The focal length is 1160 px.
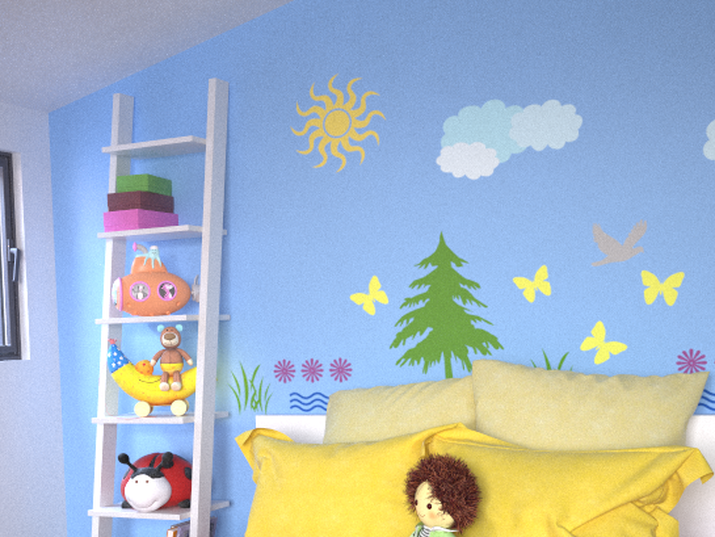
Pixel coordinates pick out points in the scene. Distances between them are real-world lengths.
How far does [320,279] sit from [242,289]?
11.0 inches

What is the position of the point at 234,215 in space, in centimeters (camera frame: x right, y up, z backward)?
(-39, 16, -370)

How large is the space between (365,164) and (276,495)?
1117 millimetres

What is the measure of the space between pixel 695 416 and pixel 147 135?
1.95 m

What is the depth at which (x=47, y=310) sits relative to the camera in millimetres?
3939

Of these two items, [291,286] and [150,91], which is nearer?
[291,286]

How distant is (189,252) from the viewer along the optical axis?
376 cm

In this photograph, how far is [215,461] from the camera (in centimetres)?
370

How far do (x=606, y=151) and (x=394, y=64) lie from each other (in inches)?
27.0

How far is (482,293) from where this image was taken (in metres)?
3.35

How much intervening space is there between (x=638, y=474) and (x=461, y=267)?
1.01m

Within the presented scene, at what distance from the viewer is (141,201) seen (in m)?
3.60

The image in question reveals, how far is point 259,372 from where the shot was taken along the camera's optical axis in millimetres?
3642

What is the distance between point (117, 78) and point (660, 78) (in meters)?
1.74

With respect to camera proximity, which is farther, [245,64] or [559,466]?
[245,64]

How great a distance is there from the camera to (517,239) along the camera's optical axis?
3.31 m

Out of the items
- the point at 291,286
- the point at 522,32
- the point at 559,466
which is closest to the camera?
the point at 559,466

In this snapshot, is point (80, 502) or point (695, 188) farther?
point (80, 502)

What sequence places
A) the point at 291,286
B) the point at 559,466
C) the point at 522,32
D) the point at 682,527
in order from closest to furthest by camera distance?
the point at 559,466
the point at 682,527
the point at 522,32
the point at 291,286

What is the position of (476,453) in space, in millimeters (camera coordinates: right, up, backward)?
(279, -433, -2707)

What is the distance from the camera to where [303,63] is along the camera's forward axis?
3.61m

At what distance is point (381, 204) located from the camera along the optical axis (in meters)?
3.49

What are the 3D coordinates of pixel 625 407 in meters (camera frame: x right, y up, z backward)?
(0.66, -0.34, -2.88)
